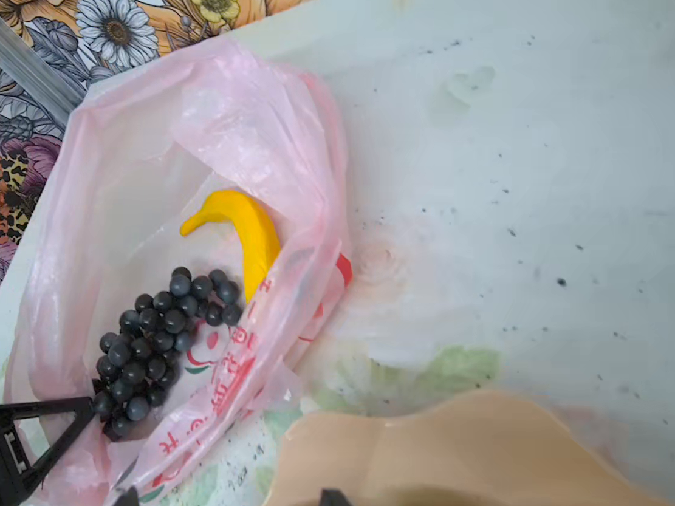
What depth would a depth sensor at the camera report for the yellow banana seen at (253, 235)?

33.6 cm.

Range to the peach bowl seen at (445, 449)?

21.9 cm.

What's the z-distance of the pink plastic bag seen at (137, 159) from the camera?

35.6 cm.

